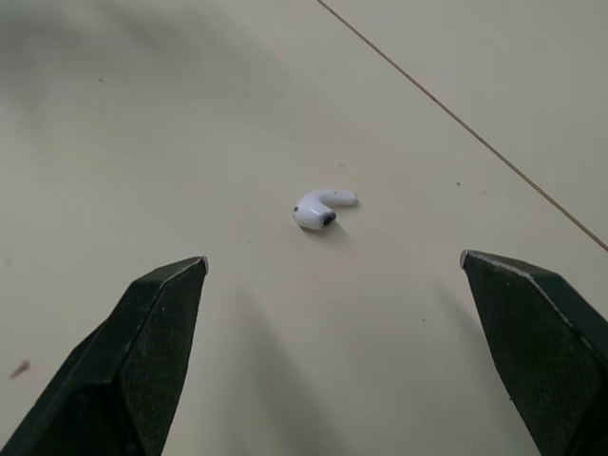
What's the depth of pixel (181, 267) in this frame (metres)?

0.090

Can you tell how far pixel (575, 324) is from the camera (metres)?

0.062

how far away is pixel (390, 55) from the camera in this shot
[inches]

9.2

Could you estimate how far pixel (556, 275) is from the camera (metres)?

0.074

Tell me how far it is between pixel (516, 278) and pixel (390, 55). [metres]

0.196

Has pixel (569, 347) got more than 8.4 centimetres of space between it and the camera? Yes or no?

no

